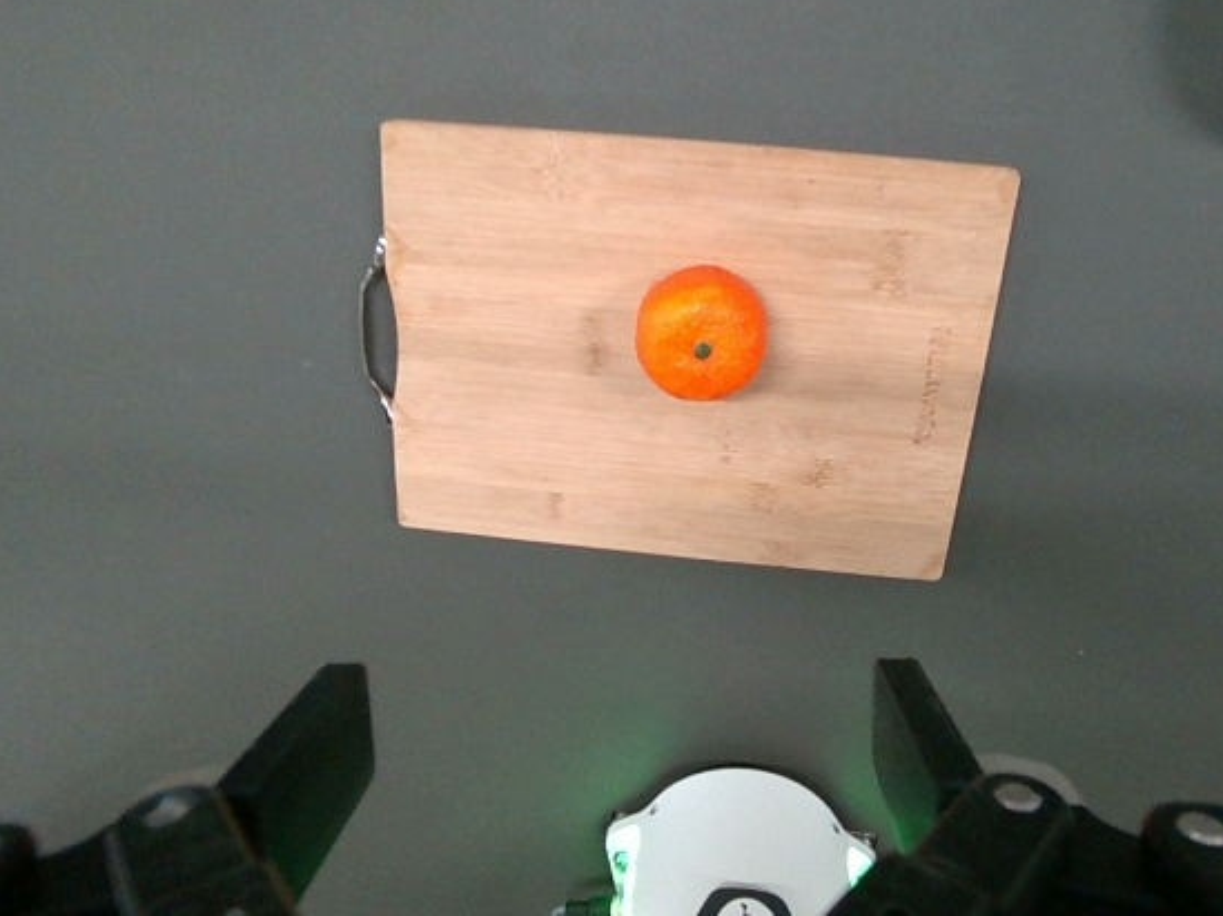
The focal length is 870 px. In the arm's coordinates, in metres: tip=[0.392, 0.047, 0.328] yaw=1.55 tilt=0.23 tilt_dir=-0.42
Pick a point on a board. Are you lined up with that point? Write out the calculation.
Board: pixel (517, 404)
Where the gripper would land: (707, 353)
Gap right in the image ~ -0.112 m
Gap up in the image ~ -0.045 m
Image right, in the arm's axes = (cos(yaw), sin(yaw)) = (cos(1.55), sin(1.55)) = (0.021, 1.000)
Image up, in the arm's axes = (-sin(yaw), cos(yaw)) = (-1.000, 0.021)
Move = gap right * image right + gap up * image up = -0.112 * (0.021, 1.000) + (-0.045) * (-1.000, 0.021) = (0.043, -0.113) m
Goal = tip + move = (0.392, 0.047) + (0.043, -0.113) = (0.435, -0.066) m
Length of the move = sqrt(0.043**2 + (-0.113)**2) = 0.121 m
Lined up (within 0.02 m)? 0.121 >= 0.02, so no
